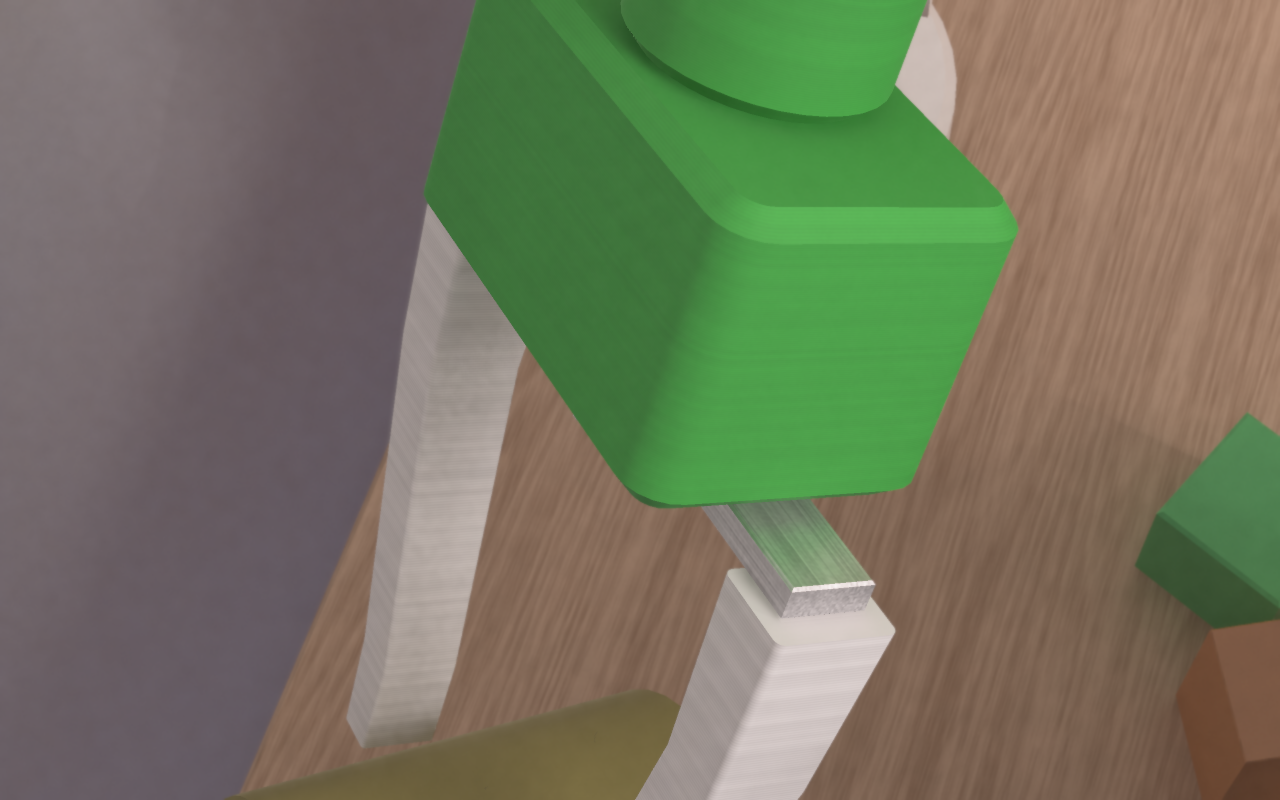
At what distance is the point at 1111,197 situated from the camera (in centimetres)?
85.4

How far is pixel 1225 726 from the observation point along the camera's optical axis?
28.53 inches

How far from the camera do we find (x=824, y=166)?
36.5 cm

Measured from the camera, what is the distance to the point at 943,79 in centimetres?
83.5

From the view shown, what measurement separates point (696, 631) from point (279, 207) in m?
0.43

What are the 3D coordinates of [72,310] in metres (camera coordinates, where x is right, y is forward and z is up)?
(-0.212, 0.946, 0.033)

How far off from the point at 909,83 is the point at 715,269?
0.50 meters

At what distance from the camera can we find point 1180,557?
2.519 ft

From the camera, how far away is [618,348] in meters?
0.37

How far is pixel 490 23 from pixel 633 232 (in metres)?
0.06

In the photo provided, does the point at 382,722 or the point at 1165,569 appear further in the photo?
the point at 1165,569

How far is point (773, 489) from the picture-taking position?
15.00 inches

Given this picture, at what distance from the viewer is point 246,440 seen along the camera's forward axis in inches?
47.14

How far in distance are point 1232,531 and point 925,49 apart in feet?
0.64

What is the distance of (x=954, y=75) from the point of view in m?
0.84

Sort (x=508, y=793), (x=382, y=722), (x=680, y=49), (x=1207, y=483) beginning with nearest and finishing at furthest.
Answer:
1. (x=680, y=49)
2. (x=508, y=793)
3. (x=382, y=722)
4. (x=1207, y=483)

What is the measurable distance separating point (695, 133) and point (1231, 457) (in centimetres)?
44.0

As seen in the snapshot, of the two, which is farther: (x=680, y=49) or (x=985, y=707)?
(x=985, y=707)

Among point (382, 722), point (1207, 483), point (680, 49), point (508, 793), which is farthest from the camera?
point (1207, 483)

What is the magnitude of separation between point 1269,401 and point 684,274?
50.5 centimetres

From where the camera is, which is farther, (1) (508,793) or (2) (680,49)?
(1) (508,793)

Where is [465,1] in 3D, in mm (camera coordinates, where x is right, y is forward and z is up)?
(-92, 1338, 210)

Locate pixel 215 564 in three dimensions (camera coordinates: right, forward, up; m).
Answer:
(-0.202, 1.208, -0.078)
